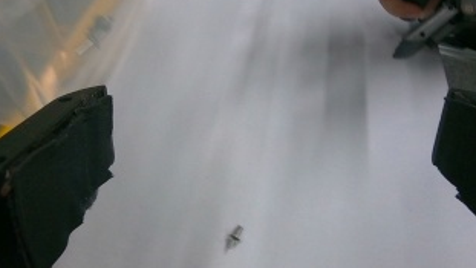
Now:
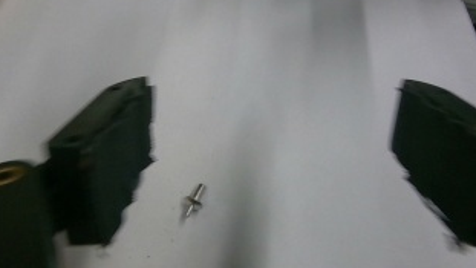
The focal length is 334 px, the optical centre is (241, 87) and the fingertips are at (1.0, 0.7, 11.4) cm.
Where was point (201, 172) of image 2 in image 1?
[239, 217]
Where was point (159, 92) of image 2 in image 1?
[212, 158]
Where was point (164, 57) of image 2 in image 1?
[215, 131]
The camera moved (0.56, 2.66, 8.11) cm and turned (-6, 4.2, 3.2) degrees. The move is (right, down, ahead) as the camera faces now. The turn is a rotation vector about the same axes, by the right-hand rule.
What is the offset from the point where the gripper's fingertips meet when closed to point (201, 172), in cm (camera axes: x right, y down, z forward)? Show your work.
In image 1: (239, 217)
Lens distortion: small
Without the rotation = (239, 217) rotated by (6, -4.2, -3.2) degrees = (221, 179)
Parallax in x = 221 - 201 = 20 px
Pixels from centre = 221 - 241 = -20 px
Depth = (focal length * move right - pixels from centre * move ahead) / parallax = (334 * 0.56 - (-20) * 8.11) / 20 = (187.04 - (-162.2)) / 20 = 349.24 / 20 = 17.5 cm
Right of the camera = (x - centre x) * depth / focal length = (201 - 241) * 17.5 / 334 = -2.1 cm
Down from the camera = (y - centre y) * depth / focal length = (172 - 87) * 17.5 / 334 = 4.5 cm
From the fingertips = (right, down, depth) - fingertips = (-2.1, 4.5, 17.5) - (1.0, 0.7, 11.4) = (-3.1, 3.8, 6.1) cm
If I closed now, would that point be between the fingertips? no
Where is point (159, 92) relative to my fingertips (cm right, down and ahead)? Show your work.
In image 1: (212, 158)
Lens distortion: small
Without the rotation = (212, 158) rotated by (6, -4.2, -3.2) degrees = (191, 125)
Parallax in y = 125 - 92 = 33 px
Pixels from centre = 125 - 87 = 38 px
Depth = (focal length * move down - pixels from centre * move ahead) / parallax = (334 * 2.66 - 38 * 8.11) / 33 = (888.44 - 308.18) / 33 = 580.26 / 33 = 17.6 cm
Right of the camera = (x - centre x) * depth / focal length = (159 - 241) * 17.6 / 334 = -4.3 cm
Down from the camera = (y - centre y) * depth / focal length = (92 - 87) * 17.6 / 334 = 0.3 cm
From the fingertips = (right, down, depth) - fingertips = (-4.3, 0.3, 17.6) - (1.0, 0.7, 11.4) = (-5.3, -0.4, 6.2) cm
If I closed now, would that point be between the fingertips? no
